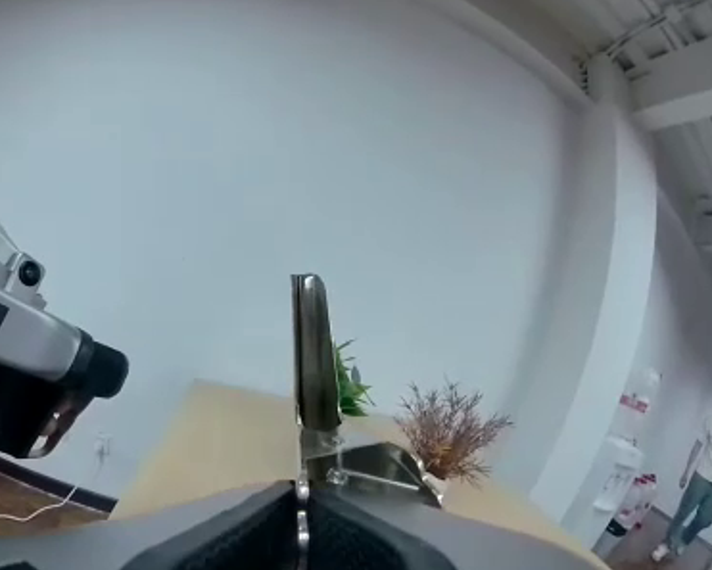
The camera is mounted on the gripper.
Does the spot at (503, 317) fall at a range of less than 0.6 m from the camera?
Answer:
no
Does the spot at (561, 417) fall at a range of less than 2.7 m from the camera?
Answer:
yes
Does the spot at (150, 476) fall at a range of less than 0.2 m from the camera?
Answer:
no
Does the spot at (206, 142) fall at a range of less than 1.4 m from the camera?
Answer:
yes
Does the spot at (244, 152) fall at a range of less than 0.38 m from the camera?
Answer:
no
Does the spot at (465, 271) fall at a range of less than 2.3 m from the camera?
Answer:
yes
